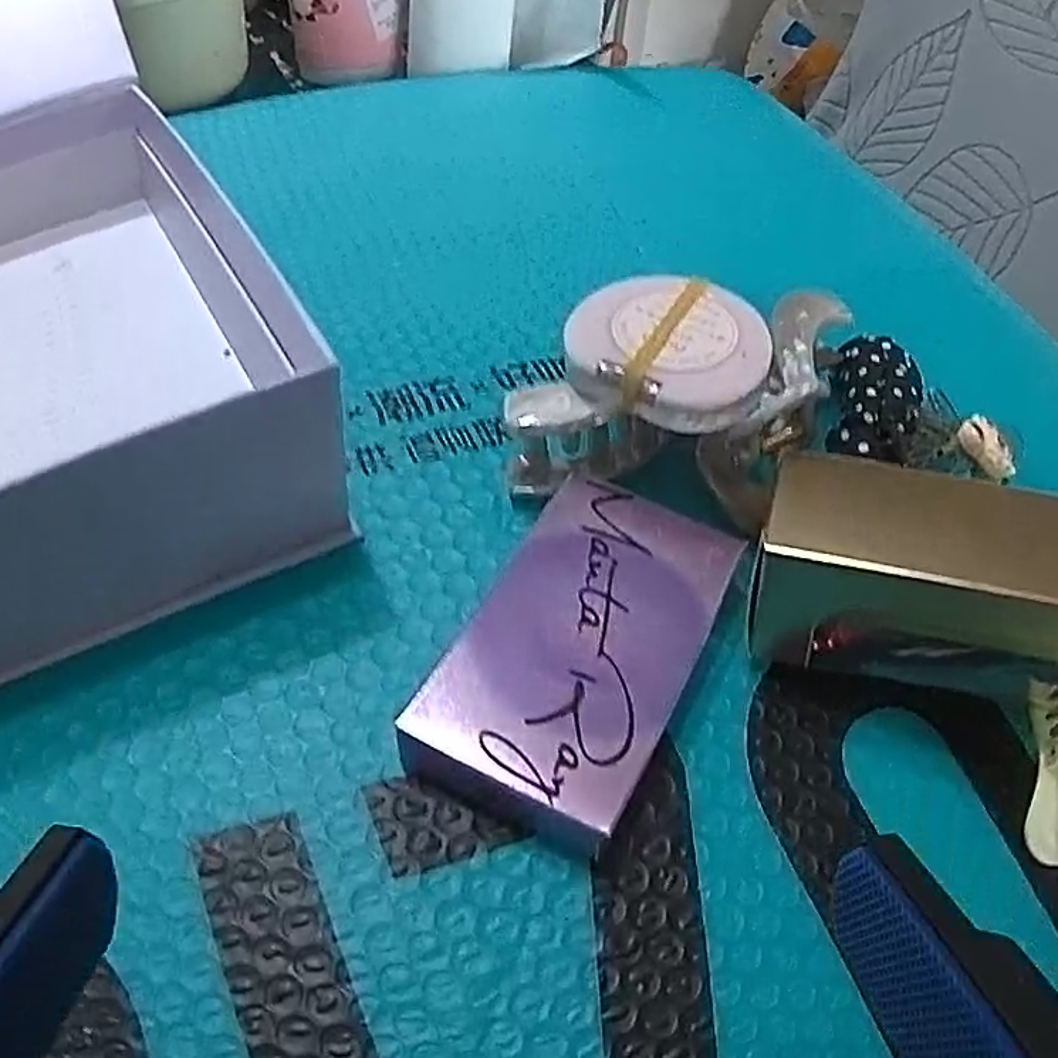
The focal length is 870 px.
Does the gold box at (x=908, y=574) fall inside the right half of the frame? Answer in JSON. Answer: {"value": "yes"}
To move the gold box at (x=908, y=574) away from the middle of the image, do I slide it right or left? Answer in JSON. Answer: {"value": "right"}
